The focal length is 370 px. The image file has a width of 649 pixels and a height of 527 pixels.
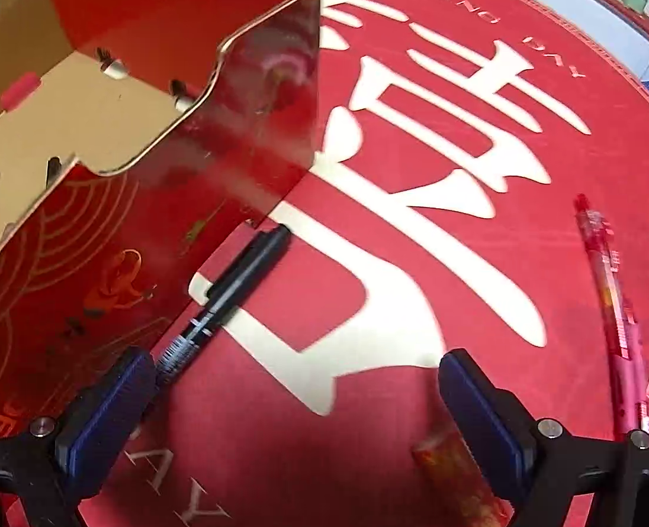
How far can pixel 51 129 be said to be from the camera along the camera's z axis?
0.172 metres

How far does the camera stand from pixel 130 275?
3.82 inches

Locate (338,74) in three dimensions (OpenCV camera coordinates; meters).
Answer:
(0.010, -0.112, 0.197)

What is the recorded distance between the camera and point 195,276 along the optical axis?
14.2 cm

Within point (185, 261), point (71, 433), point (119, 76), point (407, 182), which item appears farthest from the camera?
point (119, 76)

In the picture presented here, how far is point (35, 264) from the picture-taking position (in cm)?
6.4

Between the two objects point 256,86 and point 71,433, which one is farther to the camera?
point 256,86

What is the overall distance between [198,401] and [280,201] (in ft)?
0.297

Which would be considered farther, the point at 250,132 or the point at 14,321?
the point at 250,132

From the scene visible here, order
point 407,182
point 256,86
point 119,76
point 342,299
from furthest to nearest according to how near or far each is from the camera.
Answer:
point 119,76
point 407,182
point 342,299
point 256,86

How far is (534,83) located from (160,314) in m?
0.279

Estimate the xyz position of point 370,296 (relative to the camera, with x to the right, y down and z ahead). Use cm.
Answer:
(1.8, 1.3, 14.3)

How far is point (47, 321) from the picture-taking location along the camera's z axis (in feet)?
0.250

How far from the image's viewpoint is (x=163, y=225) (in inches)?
3.84

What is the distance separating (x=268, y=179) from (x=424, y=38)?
0.185 m

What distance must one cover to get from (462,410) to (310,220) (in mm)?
98

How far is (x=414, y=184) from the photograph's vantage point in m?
0.166

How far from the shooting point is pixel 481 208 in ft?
0.535

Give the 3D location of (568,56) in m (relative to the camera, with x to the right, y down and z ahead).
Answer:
(0.232, -0.186, 0.241)

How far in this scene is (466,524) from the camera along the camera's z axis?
102 millimetres

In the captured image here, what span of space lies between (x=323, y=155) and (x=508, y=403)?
135 millimetres

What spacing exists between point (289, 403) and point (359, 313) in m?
0.043

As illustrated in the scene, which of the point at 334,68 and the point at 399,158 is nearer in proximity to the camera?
the point at 399,158
